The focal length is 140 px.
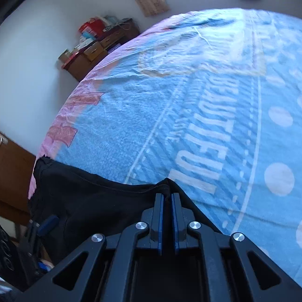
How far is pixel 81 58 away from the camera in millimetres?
1298

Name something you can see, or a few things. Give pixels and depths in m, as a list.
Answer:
- pants (90, 200): 0.157 m
- bed (234, 104): 0.141 m

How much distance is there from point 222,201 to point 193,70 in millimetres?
210

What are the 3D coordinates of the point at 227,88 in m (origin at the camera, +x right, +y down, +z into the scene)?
(0.099, -0.086, 0.157)

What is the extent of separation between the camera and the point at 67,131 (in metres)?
0.328

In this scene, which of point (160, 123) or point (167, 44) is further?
point (167, 44)

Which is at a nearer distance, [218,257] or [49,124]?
[218,257]

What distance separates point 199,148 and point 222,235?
0.088 m

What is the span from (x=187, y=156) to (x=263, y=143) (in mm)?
78

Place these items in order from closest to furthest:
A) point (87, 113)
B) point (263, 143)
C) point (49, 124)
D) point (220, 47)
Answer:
point (263, 143) < point (220, 47) < point (87, 113) < point (49, 124)

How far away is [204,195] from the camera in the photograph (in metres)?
0.111

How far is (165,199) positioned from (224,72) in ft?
0.658

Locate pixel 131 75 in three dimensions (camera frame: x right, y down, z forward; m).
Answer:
(-0.049, -0.180, 0.307)

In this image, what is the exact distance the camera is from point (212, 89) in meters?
0.168

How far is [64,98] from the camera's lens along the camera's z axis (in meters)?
1.693

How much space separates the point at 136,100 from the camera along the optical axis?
9.49 inches

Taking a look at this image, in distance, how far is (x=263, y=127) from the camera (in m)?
0.111

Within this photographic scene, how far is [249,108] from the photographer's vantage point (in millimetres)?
128
